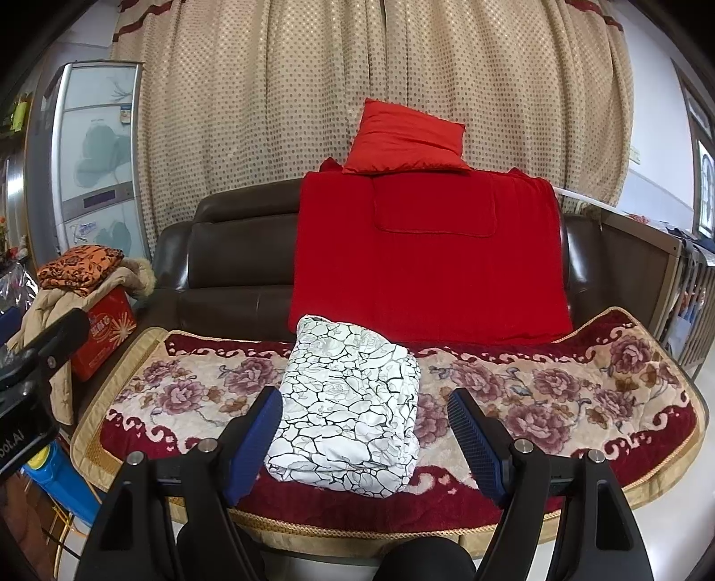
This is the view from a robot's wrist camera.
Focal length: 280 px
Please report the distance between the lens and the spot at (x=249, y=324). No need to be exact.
781 mm

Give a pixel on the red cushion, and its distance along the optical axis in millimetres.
(x=402, y=139), 799 mm

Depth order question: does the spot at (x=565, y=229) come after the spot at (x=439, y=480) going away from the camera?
yes

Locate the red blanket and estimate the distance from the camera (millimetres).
(x=429, y=255), 751 mm

